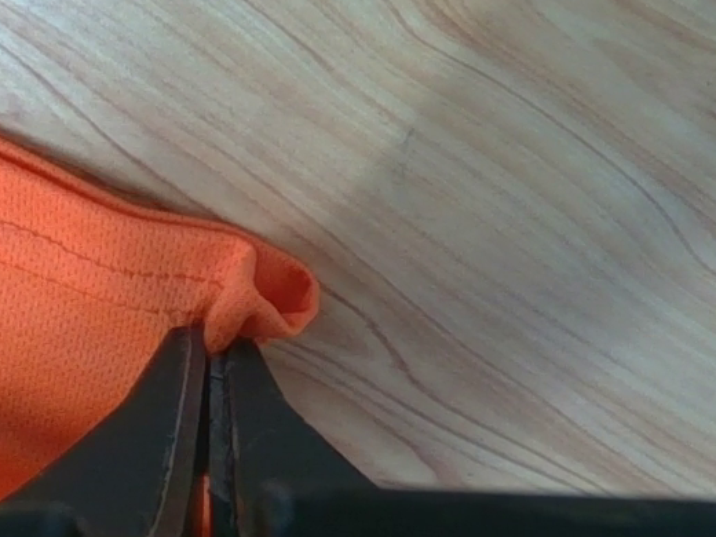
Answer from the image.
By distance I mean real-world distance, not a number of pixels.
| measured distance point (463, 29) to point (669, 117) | 3 centimetres. |
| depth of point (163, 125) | 13 centimetres. |
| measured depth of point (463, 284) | 14 centimetres. |
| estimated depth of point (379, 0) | 12 centimetres. |
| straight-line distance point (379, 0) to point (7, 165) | 6 centimetres. |
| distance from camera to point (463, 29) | 12 centimetres. |
